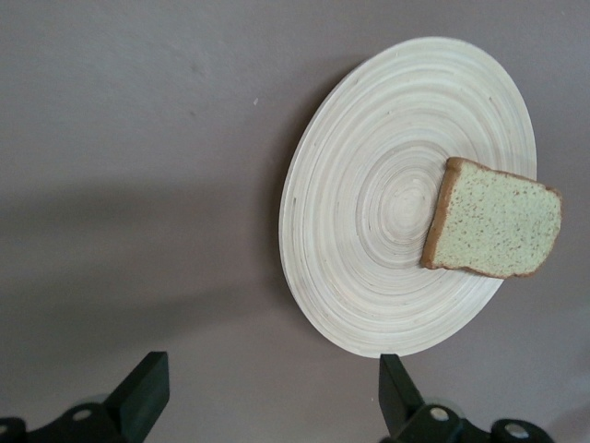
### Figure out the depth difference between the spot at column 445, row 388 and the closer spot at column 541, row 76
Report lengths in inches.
2.6

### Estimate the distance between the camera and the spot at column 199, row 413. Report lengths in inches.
12.8

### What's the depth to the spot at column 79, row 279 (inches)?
10.2

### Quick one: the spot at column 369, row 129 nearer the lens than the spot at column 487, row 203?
yep

